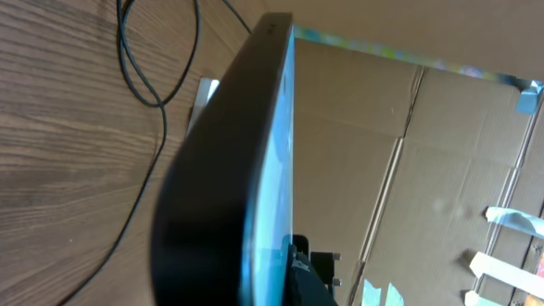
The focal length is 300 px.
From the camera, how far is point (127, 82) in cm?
37.2

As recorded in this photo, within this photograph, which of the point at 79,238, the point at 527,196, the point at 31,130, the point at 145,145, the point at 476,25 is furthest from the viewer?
the point at 527,196

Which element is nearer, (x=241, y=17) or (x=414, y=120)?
(x=241, y=17)

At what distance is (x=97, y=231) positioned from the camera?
15.57 inches

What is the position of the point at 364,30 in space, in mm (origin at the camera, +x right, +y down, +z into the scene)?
(239, -317, 780)

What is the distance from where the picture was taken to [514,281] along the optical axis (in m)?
0.815

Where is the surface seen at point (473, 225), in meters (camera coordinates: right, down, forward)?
(0.564, 0.204, 0.837)

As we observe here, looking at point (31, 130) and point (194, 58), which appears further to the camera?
point (194, 58)

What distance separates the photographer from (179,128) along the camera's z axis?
0.528m

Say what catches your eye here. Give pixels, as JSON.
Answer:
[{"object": "phone", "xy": [242, 167]}]

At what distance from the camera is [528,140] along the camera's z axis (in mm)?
813

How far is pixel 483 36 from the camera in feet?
2.132

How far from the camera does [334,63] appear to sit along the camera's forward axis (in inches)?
35.82

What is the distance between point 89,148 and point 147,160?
0.392ft

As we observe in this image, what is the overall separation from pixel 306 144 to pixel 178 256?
88.8 cm

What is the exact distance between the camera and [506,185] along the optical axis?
82.1 cm

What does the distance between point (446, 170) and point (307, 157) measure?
0.396m

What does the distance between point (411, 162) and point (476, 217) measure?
0.753ft
